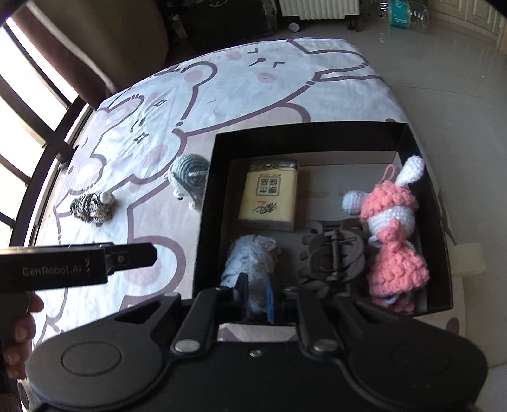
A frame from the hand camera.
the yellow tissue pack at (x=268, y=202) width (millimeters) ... 52
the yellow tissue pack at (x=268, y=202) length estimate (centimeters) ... 7.3
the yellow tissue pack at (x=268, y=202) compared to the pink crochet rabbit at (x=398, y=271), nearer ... pink crochet rabbit
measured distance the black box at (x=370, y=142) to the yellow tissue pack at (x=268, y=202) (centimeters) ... 12.4
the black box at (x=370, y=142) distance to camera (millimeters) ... 215
